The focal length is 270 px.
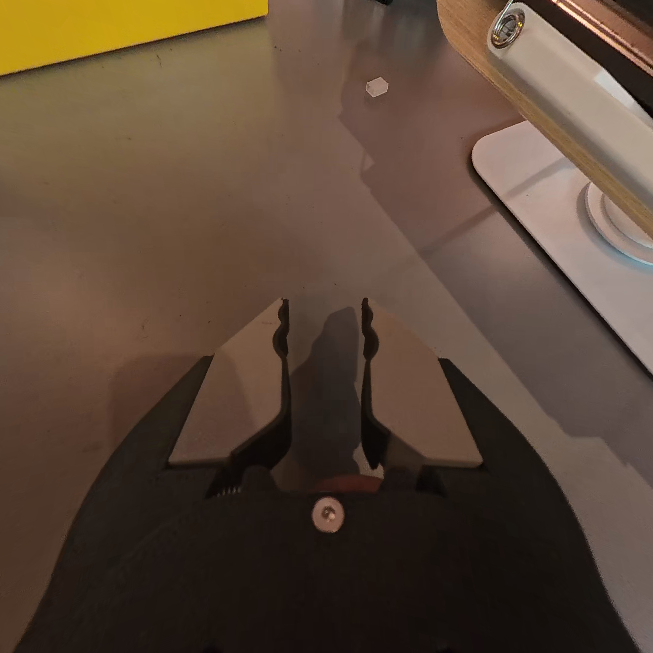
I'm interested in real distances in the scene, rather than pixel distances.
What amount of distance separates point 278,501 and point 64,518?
145 millimetres

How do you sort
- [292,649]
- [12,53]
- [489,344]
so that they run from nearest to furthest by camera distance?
1. [292,649]
2. [489,344]
3. [12,53]

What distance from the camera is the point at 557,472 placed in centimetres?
14.7

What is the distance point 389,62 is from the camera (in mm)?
246

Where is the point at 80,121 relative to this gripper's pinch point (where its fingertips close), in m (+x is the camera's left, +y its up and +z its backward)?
(0.179, 0.136, -0.047)

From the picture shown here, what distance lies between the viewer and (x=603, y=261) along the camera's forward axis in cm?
18.8

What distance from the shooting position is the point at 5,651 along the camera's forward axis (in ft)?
0.364

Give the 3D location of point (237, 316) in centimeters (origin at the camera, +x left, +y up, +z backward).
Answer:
(5.3, 0.6, -16.3)

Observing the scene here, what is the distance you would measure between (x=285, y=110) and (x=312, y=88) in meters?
0.035

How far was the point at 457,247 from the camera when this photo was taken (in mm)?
188

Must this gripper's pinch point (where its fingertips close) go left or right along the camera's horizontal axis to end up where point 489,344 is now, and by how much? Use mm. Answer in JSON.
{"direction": "right", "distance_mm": 100}

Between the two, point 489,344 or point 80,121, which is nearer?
point 489,344

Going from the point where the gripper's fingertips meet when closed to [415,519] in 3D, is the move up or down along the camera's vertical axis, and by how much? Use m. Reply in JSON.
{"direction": "down", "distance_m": 0.049}

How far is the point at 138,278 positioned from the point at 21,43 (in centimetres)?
20.1

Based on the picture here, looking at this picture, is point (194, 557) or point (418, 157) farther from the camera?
point (418, 157)

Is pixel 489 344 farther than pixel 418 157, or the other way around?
pixel 418 157

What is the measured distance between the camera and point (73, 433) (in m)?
0.137

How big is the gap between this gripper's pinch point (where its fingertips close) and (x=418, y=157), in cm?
15.0

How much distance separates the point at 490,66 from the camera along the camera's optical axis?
126 mm

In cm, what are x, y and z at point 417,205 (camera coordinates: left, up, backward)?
(-6.5, 8.7, -19.7)

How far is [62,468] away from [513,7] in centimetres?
28.2

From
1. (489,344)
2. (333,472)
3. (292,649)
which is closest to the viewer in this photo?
(292,649)

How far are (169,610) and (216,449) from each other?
2.8 centimetres

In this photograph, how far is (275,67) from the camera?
233 millimetres

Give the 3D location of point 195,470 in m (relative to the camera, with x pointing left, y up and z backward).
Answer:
(0.029, -0.032, -0.061)

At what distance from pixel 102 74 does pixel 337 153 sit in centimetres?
19.7

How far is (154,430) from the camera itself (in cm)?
6.9
